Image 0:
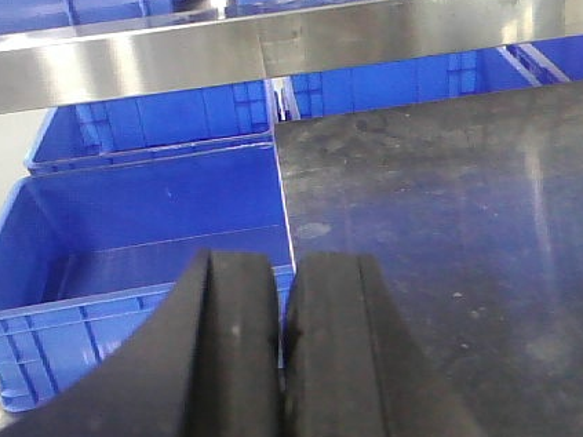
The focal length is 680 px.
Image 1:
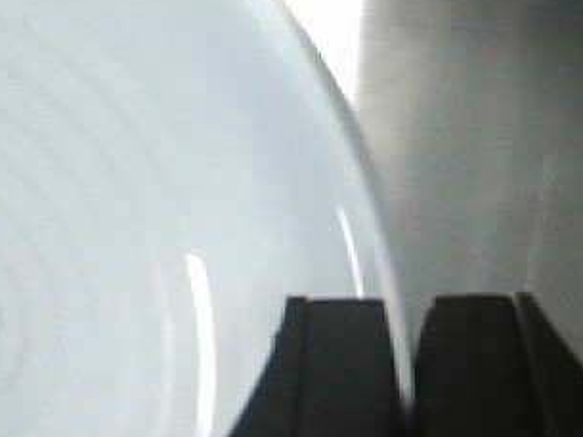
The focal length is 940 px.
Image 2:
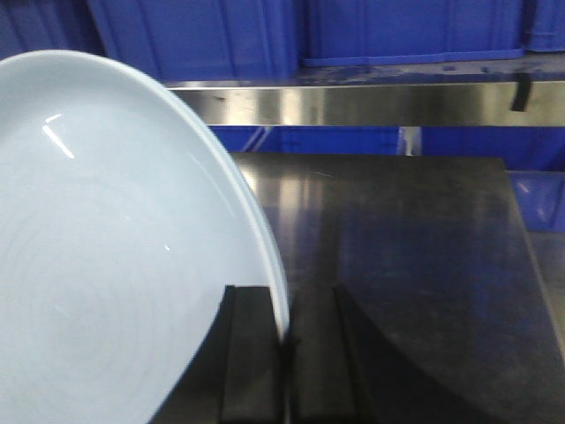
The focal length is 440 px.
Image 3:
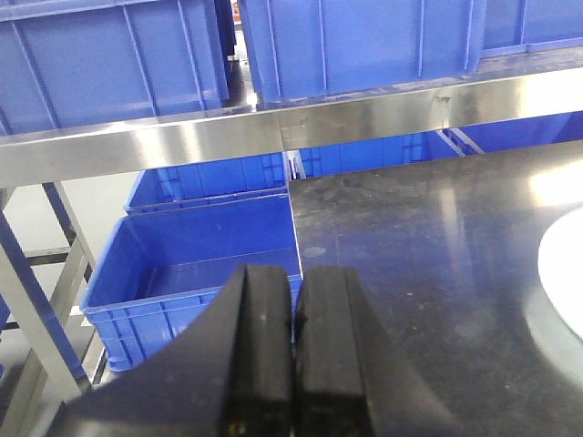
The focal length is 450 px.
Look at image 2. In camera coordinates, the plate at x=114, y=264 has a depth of 152mm.
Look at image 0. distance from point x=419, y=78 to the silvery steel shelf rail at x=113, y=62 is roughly 839mm
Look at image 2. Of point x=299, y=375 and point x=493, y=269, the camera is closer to point x=299, y=375.
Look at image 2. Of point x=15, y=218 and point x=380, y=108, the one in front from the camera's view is point x=15, y=218.
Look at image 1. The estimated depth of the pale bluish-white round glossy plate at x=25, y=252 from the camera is 166mm.
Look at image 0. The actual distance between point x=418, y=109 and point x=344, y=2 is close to 115mm.
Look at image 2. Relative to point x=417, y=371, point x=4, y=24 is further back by 661mm.
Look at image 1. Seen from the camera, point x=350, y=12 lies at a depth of 274mm.
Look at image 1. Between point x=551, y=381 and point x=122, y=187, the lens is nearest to point x=551, y=381.
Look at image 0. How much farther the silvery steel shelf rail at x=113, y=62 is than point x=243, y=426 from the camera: 484mm.
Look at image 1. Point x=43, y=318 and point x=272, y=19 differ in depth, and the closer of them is point x=272, y=19.
